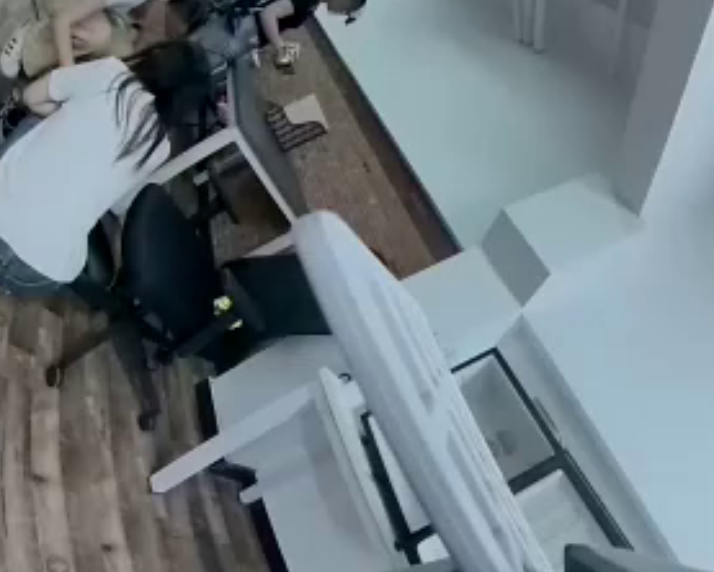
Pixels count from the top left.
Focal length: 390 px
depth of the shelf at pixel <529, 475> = 28.1 inches
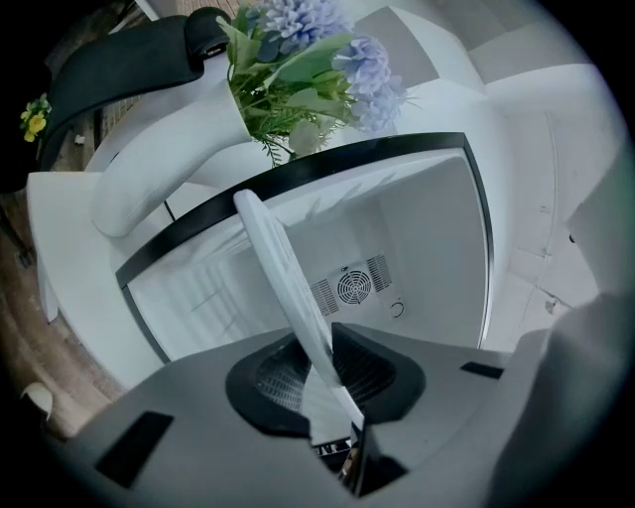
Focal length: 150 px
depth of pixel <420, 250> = 9.7 inches
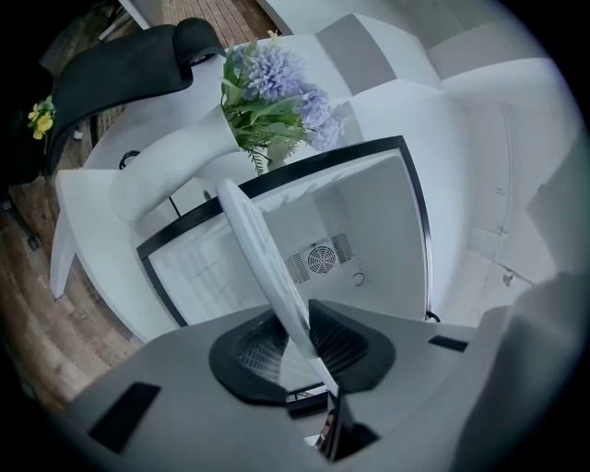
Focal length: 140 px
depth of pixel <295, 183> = 6.0 inches
